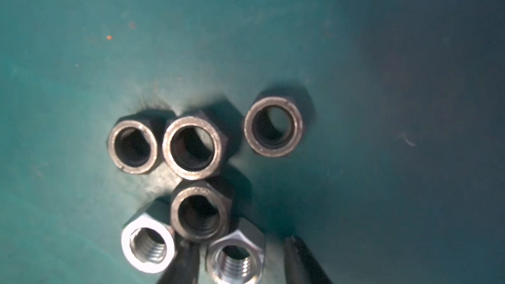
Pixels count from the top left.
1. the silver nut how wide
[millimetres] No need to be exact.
27
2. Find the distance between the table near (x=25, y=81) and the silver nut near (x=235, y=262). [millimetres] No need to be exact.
119
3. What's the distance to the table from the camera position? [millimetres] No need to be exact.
96
